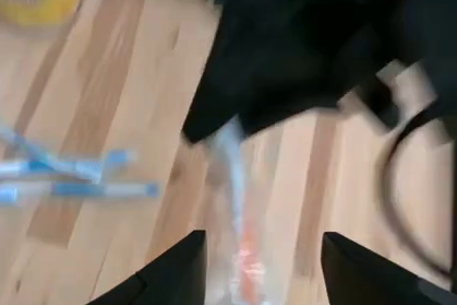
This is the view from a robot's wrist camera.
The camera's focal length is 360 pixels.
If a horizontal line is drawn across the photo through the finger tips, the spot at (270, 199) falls above it.
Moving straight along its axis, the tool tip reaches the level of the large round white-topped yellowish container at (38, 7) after 36.5 cm.
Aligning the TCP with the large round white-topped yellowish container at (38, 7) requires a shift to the left.
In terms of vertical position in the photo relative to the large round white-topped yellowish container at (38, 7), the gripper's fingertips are further down.
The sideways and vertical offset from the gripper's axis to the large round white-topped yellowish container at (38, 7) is 23.9 cm to the left and 10.6 cm up.
